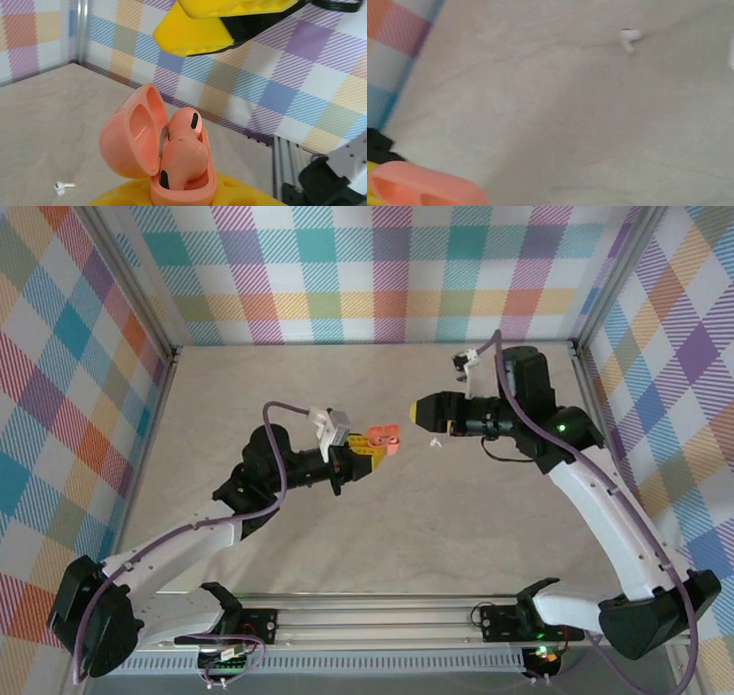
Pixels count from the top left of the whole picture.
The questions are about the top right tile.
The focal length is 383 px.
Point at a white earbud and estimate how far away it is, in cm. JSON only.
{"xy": [630, 39], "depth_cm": 45.8}
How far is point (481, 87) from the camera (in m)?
0.62
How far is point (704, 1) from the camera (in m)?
0.42
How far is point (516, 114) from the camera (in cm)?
55.0
